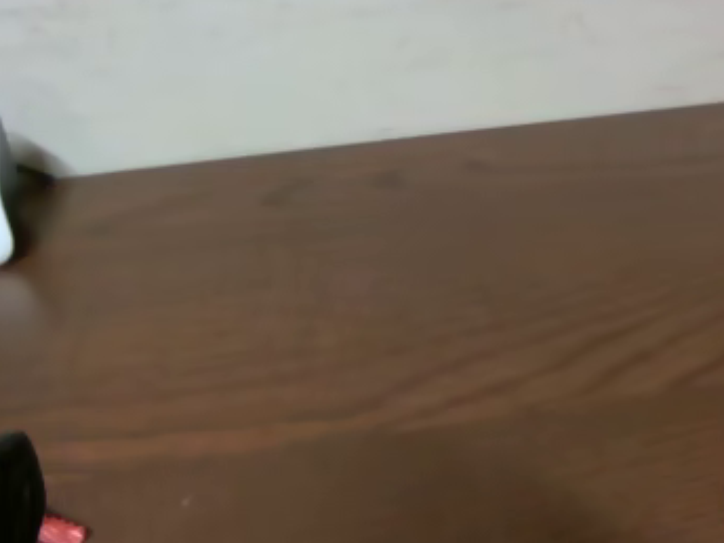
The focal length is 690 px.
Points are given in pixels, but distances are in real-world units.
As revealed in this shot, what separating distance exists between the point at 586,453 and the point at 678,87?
422mm

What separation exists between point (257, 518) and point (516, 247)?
0.233 meters

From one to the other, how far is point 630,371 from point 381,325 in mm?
129

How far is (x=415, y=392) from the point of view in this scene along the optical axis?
329mm

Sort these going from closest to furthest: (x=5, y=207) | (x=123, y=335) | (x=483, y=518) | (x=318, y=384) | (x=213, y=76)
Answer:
(x=483, y=518)
(x=318, y=384)
(x=123, y=335)
(x=5, y=207)
(x=213, y=76)

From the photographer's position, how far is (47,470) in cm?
31.3

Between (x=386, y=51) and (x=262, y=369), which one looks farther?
(x=386, y=51)

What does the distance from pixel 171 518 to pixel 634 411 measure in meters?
0.205

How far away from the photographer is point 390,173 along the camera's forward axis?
0.531 meters

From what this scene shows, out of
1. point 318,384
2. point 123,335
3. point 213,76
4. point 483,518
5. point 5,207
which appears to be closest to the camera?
point 483,518

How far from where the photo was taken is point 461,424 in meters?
0.310

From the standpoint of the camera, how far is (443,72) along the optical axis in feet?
1.840

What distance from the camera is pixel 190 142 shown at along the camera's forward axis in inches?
22.62

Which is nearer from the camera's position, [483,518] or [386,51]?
[483,518]

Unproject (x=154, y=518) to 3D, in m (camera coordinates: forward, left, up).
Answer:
(0.285, 0.085, -0.101)

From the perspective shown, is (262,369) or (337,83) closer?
(262,369)

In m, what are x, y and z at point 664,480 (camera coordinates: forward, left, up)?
(0.274, -0.122, -0.084)

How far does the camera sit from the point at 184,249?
1.522ft

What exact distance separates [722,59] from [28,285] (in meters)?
0.577

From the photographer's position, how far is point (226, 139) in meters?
0.576

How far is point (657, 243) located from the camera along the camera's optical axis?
1.368 feet

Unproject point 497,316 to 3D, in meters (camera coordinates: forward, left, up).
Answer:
(0.371, -0.074, -0.024)

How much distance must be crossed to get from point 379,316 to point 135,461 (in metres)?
0.145
